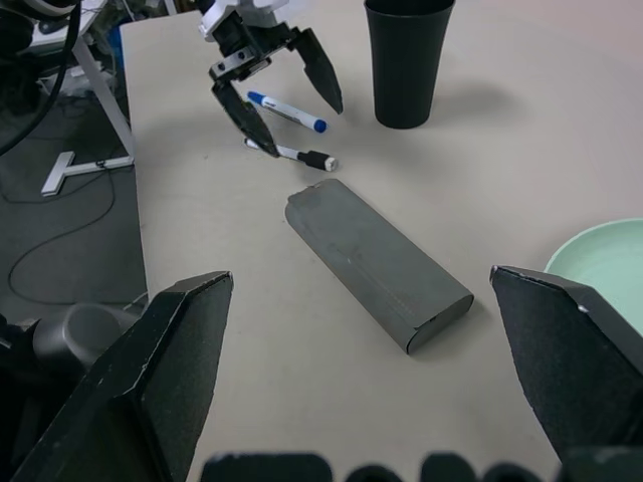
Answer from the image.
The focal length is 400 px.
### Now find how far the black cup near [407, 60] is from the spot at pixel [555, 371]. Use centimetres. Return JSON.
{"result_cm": 31.9}

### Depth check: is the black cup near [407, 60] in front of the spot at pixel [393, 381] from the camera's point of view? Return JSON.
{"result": false}

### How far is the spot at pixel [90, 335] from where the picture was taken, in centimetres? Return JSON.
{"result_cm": 36.7}

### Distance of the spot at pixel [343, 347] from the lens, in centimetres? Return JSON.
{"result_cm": 25.3}

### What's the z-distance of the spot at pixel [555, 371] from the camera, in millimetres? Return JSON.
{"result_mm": 75}

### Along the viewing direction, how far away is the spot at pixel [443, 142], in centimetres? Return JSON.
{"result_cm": 37.7}

